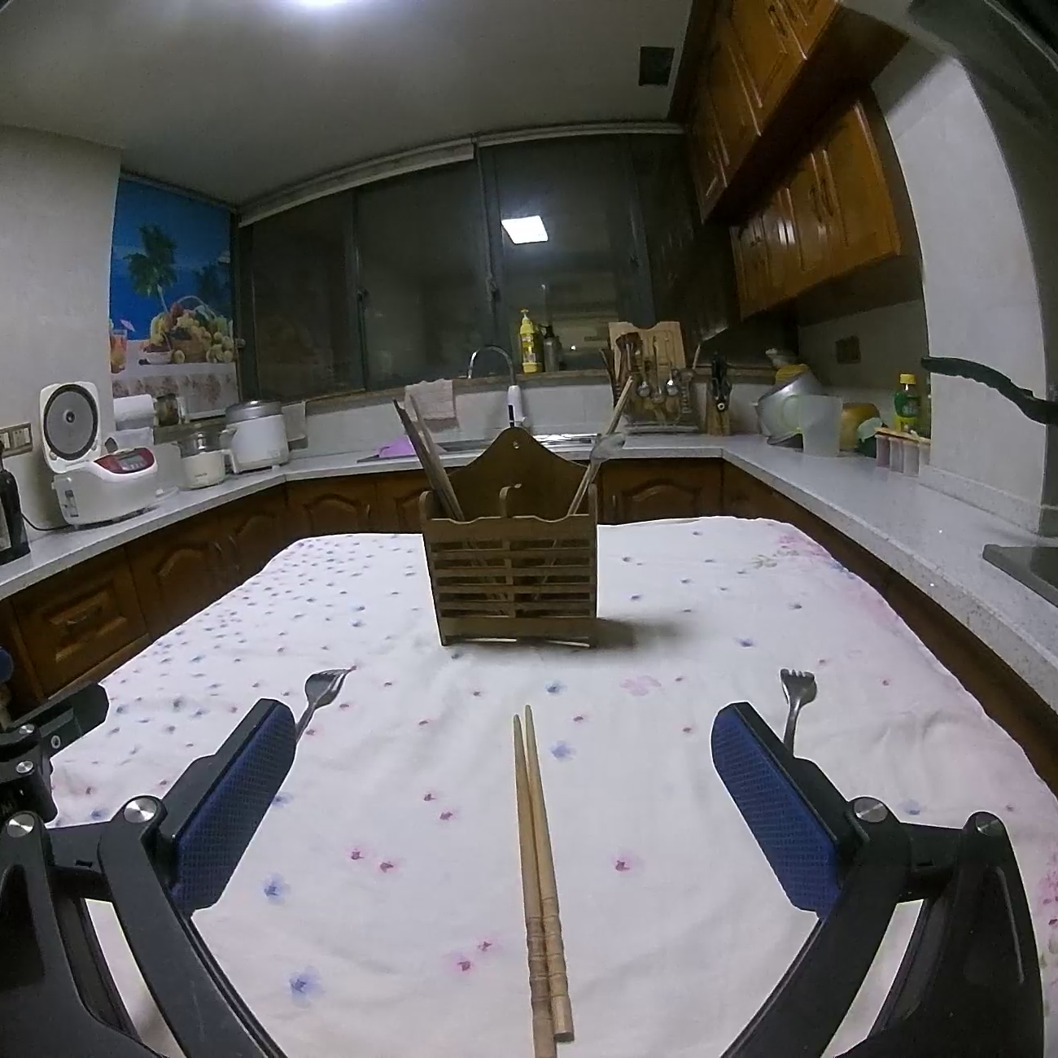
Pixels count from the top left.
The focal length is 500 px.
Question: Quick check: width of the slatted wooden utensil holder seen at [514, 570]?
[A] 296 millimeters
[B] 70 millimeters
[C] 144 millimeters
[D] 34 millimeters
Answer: C

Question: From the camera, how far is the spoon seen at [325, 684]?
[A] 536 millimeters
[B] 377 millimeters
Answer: B

